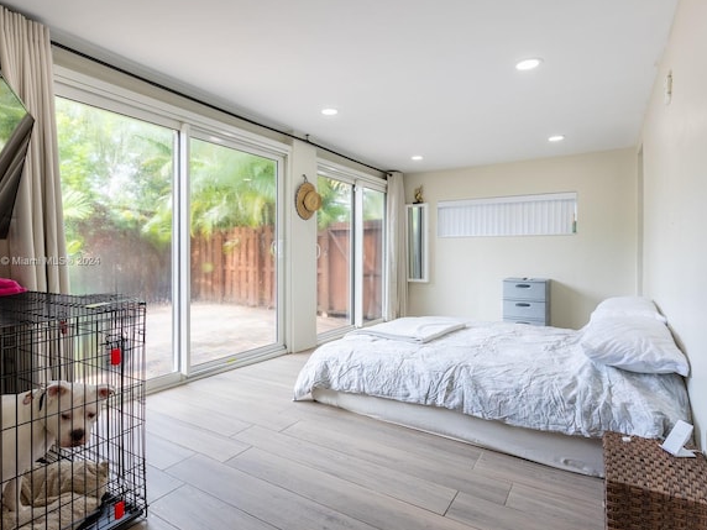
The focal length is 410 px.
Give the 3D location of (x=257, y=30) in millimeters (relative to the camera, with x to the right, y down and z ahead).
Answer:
(-542, -1325, 2280)

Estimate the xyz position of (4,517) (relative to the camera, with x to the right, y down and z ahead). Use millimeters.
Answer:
(-1289, 930, 1467)

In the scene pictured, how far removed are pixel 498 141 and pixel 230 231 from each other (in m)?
3.04

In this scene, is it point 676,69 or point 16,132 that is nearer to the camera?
point 16,132

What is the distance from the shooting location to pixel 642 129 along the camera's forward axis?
3.99 metres

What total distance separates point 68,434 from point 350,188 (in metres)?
4.51

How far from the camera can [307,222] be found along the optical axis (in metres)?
4.43

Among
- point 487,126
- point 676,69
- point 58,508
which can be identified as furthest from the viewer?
point 487,126

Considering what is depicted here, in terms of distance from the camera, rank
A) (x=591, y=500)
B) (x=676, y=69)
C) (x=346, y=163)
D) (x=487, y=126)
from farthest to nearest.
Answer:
(x=346, y=163)
(x=487, y=126)
(x=676, y=69)
(x=591, y=500)

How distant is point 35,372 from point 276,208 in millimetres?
2578

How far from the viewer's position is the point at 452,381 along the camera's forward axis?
2.40 m

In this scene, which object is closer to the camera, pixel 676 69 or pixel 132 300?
pixel 132 300

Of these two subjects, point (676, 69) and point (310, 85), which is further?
point (310, 85)

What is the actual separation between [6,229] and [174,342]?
153 centimetres

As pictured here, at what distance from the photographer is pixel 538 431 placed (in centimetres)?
216

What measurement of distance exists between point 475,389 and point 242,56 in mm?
2478

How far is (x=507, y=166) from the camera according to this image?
18.3 feet

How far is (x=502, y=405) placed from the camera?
2207 mm

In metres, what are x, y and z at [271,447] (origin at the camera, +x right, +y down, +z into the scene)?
(-0.45, 1.00, 2.23)

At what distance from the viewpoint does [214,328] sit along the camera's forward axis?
12.0ft

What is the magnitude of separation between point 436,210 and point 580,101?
282cm

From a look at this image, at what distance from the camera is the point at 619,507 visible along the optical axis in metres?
1.40

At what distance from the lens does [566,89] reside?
3147mm
